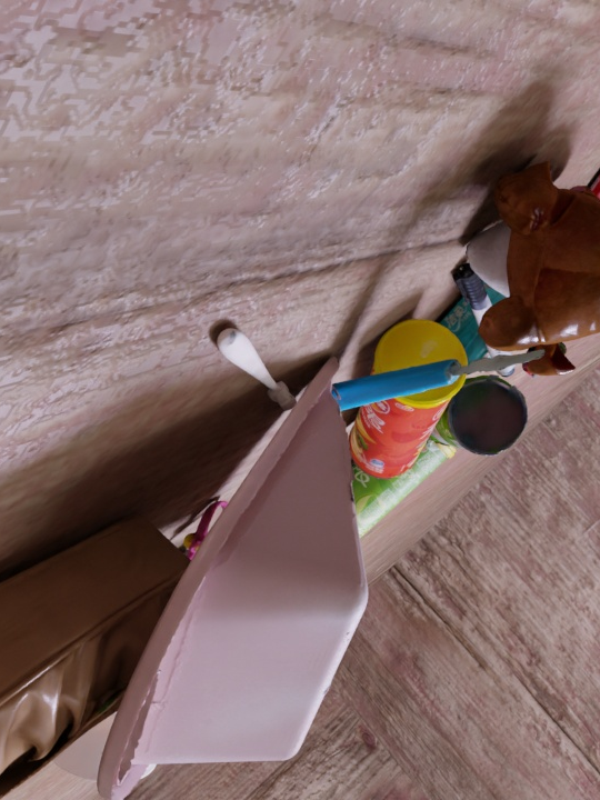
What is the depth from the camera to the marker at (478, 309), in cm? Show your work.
Edge pixels: (458, 263), (510, 375)
Physical size across the line of sight ≈ 10.0 cm
Apparent size = sqrt((510 - 458)^2 + (375 - 263)^2) = 123 px
Focal length ≈ 1020 px
Depth = focal length * physical size / apparent size = 1020 * 10.0 / 123 = 82.9 cm
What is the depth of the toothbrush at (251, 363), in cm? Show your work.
Edge pixels: (220, 331), (294, 405)
Physical size across the line of sight ≈ 6.2 cm
Apparent size = sqrt((294 - 220)^2 + (405 - 331)^2) = 105 px
Depth = focal length * physical size / apparent size = 1020 * 6.2 / 105 = 60.2 cm
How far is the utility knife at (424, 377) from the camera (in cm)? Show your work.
Edge pixels: (333, 398), (540, 350)
Physical size across the line of sight ≈ 14.4 cm
Apparent size = sqrt((540 - 333)^2 + (398 - 350)^2) = 212 px
Depth = focal length * physical size / apparent size = 1020 * 14.4 / 212 = 69.3 cm
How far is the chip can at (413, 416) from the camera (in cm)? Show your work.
Edge pixels: (444, 326), (356, 465)
Physical size across the line of sight ≈ 14.0 cm
Apparent size = sqrt((444 - 356)^2 + (465 - 326)^2) = 165 px
Depth = focal length * physical size / apparent size = 1020 * 14.0 / 165 = 86.5 cm
